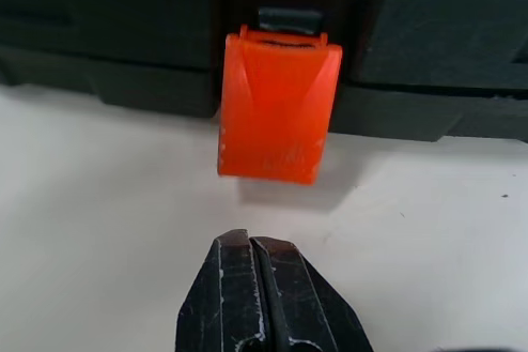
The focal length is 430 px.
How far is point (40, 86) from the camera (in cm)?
14.4
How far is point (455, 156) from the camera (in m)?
0.13
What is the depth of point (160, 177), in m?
0.13
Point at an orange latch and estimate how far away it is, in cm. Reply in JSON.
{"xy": [277, 108], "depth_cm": 9.5}
